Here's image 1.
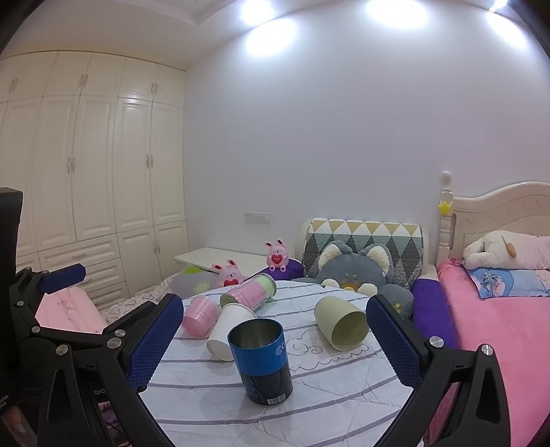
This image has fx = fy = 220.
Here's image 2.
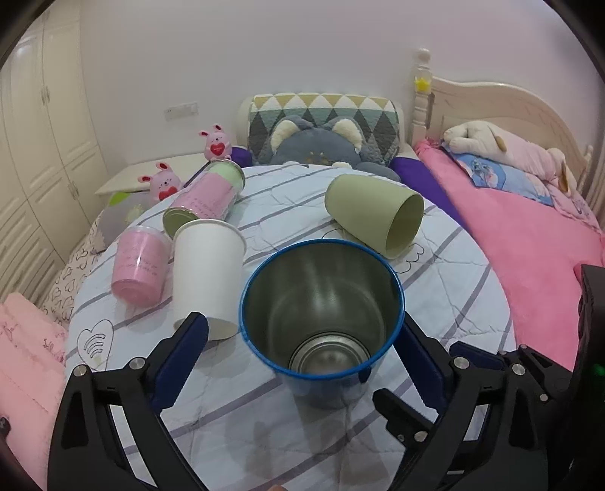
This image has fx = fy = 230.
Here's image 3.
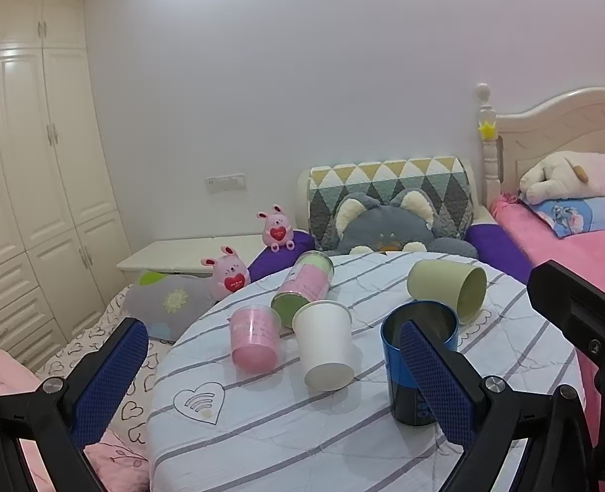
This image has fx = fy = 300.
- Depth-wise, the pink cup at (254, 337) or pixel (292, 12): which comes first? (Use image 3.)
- the pink cup at (254, 337)
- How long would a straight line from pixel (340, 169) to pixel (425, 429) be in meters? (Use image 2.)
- 0.421 metres
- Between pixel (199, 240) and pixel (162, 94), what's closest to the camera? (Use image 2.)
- pixel (199, 240)
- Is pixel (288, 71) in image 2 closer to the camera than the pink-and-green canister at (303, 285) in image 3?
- no
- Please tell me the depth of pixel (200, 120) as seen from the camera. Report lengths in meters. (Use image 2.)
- 1.133 metres
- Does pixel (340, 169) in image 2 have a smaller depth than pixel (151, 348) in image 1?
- no
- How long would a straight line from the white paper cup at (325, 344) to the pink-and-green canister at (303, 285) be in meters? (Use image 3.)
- 0.128 metres
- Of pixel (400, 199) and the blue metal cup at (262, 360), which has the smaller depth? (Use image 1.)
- the blue metal cup at (262, 360)
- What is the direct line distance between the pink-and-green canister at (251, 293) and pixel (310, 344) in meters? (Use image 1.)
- 0.173 metres
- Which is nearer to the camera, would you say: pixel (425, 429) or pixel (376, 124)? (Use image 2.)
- pixel (425, 429)
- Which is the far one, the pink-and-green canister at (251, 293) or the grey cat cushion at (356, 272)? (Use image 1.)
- the grey cat cushion
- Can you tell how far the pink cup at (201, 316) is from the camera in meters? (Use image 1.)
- 0.374 metres
